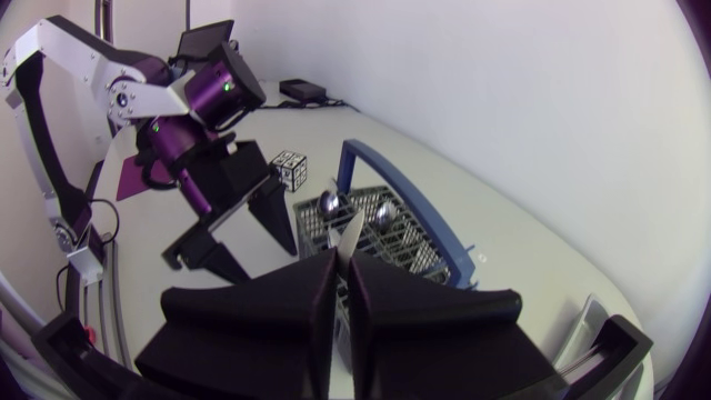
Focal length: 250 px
In the real scene, the point at (224, 171) and the point at (341, 186) are separated by 0.17 m, point to point.
From the lens, the point at (341, 186) is about 0.33 m away.
Of the point at (440, 218) and the point at (176, 358), the more distant from the viewpoint is the point at (440, 218).
Relative to the camera, the point at (420, 111) sits at a depth of 0.76 m.
Looking through the camera, the point at (224, 171) is about 0.19 m away.
The camera is separated from the point at (394, 119) by 0.86 m.
